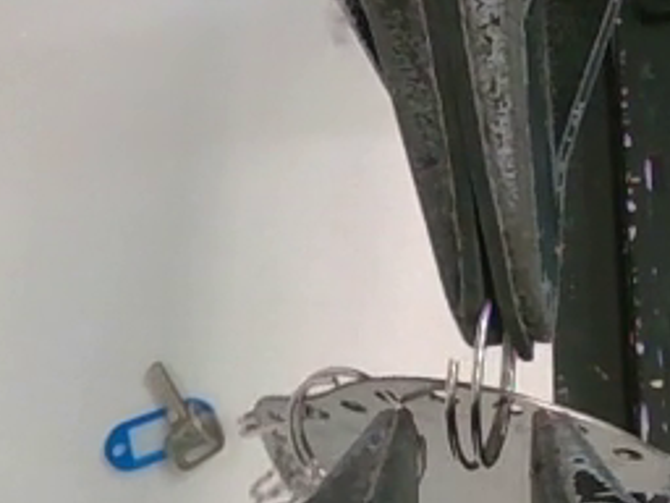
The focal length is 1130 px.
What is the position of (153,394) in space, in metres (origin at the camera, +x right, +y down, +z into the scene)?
(-0.077, 0.062, 0.498)

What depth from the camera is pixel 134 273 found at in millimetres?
529

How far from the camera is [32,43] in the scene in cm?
60.6

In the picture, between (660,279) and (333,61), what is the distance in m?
0.197

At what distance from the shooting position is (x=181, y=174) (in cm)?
54.9

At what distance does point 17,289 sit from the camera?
0.540 metres

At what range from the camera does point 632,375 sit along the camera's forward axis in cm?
45.2

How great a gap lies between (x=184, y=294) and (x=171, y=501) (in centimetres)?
9.5

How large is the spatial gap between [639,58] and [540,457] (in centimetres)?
42.4

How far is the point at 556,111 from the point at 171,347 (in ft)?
1.207

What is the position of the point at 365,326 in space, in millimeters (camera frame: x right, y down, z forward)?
(14, 33, 491)

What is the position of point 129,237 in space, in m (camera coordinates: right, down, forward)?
(-0.093, -0.006, 0.539)

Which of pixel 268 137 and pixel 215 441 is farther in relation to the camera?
pixel 268 137

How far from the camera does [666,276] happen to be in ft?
1.525

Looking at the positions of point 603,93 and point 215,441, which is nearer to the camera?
point 215,441

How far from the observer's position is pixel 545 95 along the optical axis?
13.9 centimetres

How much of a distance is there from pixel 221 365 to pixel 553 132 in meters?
0.366

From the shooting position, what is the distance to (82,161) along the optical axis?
56.5 cm

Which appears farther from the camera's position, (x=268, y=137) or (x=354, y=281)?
(x=268, y=137)

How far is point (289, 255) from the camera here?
0.515 metres

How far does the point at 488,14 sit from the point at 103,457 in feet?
1.301
